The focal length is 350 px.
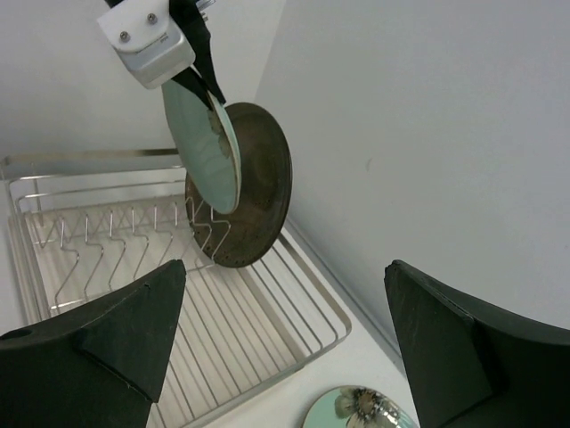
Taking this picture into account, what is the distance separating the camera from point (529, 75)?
1.511 ft

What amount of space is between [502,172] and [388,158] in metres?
0.189

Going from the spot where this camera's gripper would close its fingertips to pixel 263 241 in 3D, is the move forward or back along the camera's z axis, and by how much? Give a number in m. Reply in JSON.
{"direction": "forward", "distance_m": 0.321}

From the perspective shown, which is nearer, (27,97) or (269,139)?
(269,139)

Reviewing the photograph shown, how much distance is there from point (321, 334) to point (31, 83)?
2.134 ft

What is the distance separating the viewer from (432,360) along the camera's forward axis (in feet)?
0.338

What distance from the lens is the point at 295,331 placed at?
0.553 m

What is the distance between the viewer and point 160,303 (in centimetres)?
12.0

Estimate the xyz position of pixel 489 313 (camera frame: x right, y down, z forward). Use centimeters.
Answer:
(5.0, 2.4, 8.8)

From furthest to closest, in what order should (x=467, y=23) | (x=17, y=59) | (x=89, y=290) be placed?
1. (x=17, y=59)
2. (x=467, y=23)
3. (x=89, y=290)

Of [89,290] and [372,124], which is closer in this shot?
[89,290]

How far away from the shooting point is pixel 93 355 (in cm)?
7.9

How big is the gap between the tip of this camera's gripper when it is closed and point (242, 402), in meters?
0.329

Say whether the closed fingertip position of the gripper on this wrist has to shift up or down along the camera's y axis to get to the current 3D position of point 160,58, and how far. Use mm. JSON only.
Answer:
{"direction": "up", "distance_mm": 122}

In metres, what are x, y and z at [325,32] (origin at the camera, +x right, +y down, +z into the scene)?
(0.068, -0.372, 0.697)

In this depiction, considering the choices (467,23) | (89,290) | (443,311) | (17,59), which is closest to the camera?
(443,311)

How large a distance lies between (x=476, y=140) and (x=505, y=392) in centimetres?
53.1

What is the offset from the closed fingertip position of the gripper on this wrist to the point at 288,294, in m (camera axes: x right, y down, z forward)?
(-0.003, 0.109, 0.451)

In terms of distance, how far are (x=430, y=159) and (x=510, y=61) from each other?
0.170m

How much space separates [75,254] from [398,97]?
1.862 ft

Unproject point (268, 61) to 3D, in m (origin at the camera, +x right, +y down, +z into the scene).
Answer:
(-0.055, -0.372, 0.831)

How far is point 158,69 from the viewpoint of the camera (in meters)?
0.226

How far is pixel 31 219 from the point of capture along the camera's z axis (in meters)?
0.508

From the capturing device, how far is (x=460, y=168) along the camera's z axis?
1.781 feet

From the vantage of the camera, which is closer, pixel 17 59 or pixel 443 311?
pixel 443 311

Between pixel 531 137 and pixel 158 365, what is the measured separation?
53.4 centimetres

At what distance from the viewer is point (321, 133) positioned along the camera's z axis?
740 millimetres
